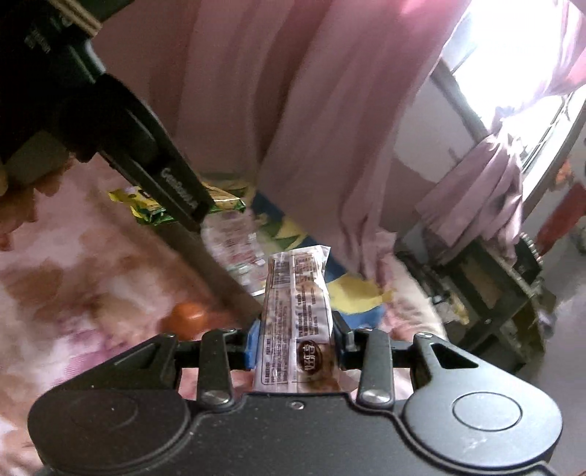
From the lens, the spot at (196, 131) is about 19.2in away.
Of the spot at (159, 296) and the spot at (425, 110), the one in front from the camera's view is the spot at (159, 296).
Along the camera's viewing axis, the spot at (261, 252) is 13.9in out.
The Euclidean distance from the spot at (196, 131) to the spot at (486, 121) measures 35.9in.
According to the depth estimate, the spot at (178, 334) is 8.4in from the camera.
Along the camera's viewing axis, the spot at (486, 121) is 27.5in out.
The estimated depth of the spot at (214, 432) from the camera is 1.8in.
